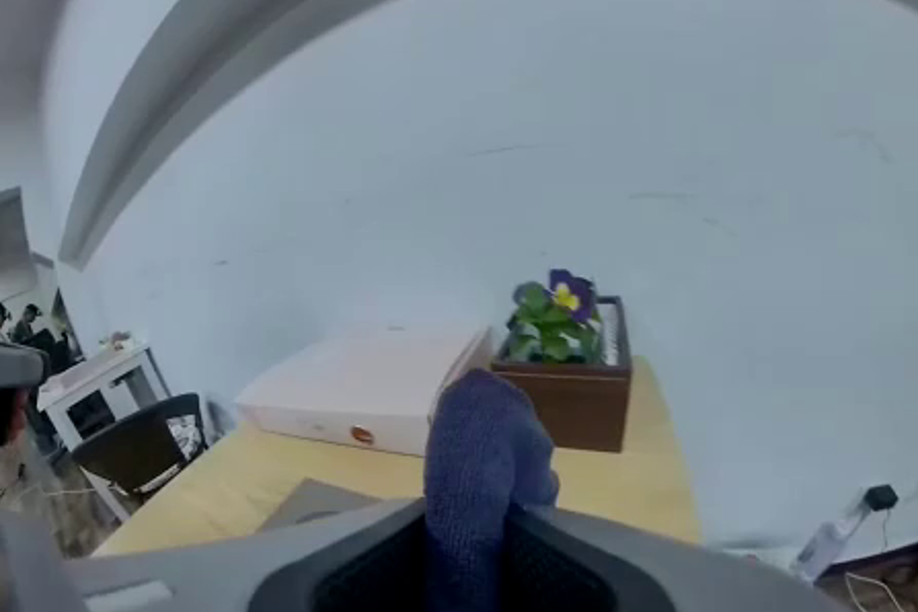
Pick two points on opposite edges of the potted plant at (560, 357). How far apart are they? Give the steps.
Physical size ≈ 12.4 cm
Endpoints: (500, 349), (630, 367)
Size in pixels = √((630 - 500)² + (367 - 349)²) = 131 px
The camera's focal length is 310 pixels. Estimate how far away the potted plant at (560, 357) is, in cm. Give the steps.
Depth = focal length × physical size / size in pixels = 310 × 12.4 / 131 = 29.3 cm
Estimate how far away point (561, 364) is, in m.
0.27
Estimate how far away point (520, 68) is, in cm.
30.9
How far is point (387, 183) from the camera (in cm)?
43.5
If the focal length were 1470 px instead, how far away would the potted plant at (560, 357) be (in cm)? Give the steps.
Depth = focal length × physical size / size in pixels = 1470 × 12.4 / 131 = 139.1 cm
